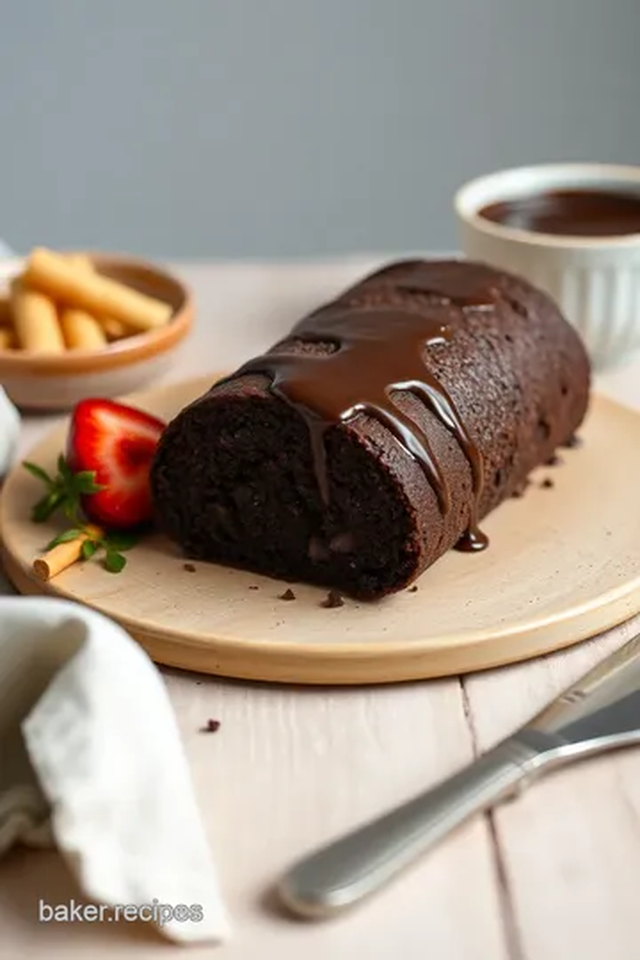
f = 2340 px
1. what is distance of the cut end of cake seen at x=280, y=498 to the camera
66.3 cm.
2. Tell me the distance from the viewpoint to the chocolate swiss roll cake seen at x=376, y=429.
64.4 cm.
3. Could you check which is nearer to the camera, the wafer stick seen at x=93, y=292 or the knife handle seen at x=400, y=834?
The knife handle.
